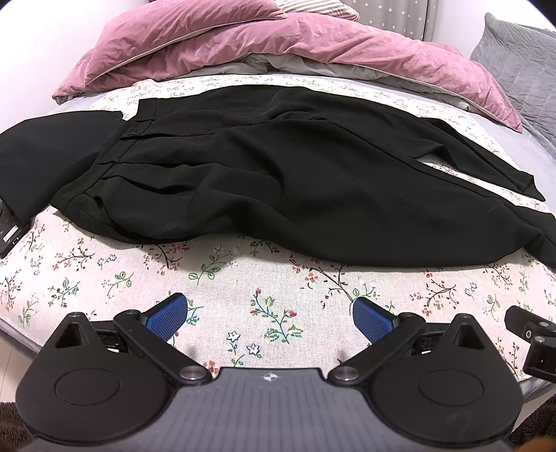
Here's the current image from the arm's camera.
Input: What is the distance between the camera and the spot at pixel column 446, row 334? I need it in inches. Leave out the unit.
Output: 2.8
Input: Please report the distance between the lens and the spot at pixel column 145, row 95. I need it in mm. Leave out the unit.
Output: 506
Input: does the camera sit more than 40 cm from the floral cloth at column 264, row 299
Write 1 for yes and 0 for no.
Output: 0
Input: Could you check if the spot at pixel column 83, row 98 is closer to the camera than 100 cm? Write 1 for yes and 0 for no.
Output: 1
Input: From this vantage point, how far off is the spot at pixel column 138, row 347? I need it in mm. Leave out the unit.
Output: 71
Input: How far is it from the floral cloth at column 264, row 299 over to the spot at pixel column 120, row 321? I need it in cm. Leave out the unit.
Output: 12.0
